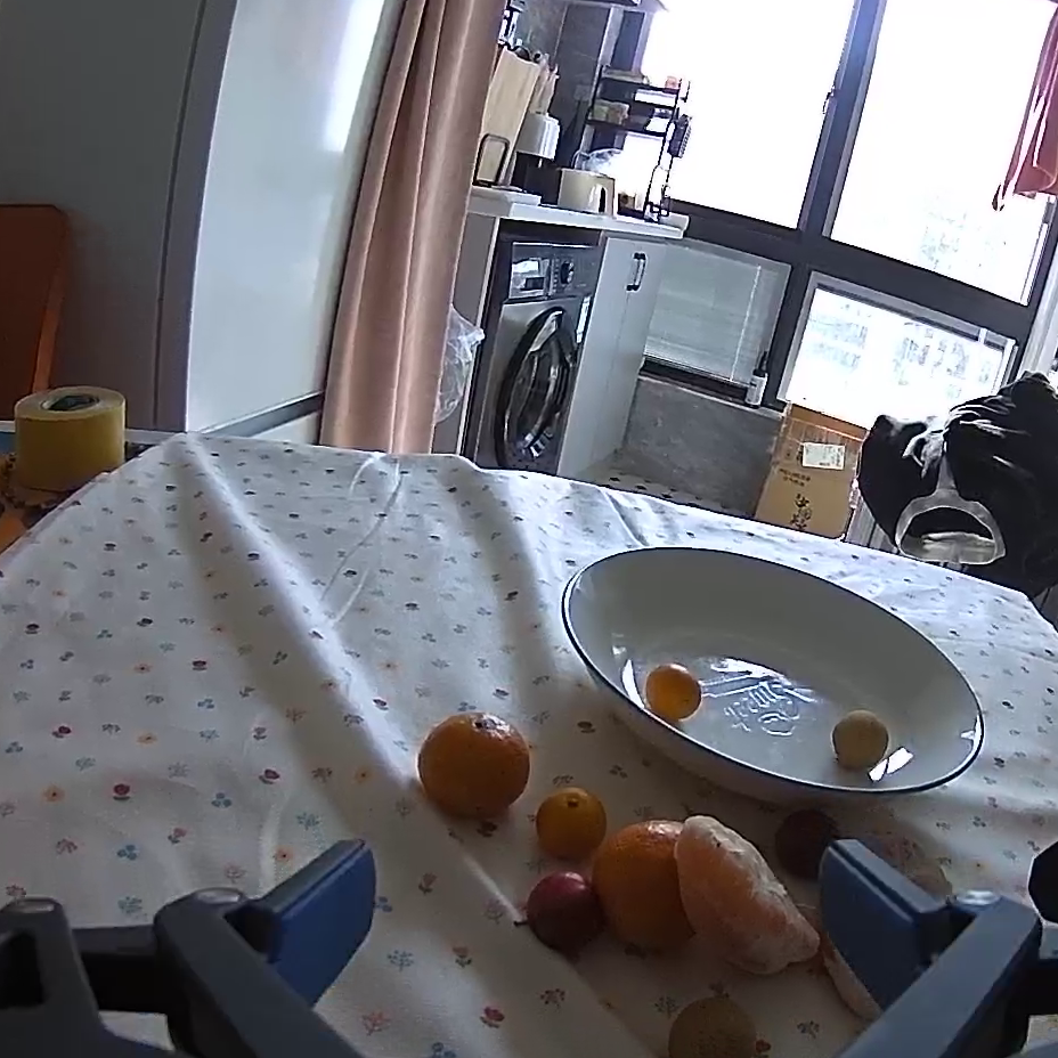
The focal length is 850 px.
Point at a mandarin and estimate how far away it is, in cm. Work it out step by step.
Location: (474, 765)
Endpoints: (428, 733), (517, 800)
Size in the image = √((517 − 428)² + (800 − 733)²) = 111 px
Physical size ≈ 3.9 cm
Distance = focal length × physical size ÷ size in the image = 850 × 3.9 ÷ 111 = 29.9 cm
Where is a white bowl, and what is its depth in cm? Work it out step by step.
Location: (925, 662)
Endpoints: (560, 608), (977, 754)
Size in the image = √((977 − 560)² + (754 − 608)²) = 442 px
Physical size ≈ 19.9 cm
Distance = focal length × physical size ÷ size in the image = 850 × 19.9 ÷ 442 = 38.3 cm
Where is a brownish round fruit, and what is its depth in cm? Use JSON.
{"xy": [710, 1035], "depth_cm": 22.1}
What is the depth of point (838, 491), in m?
2.50
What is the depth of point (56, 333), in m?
0.93
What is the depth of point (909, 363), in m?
2.70
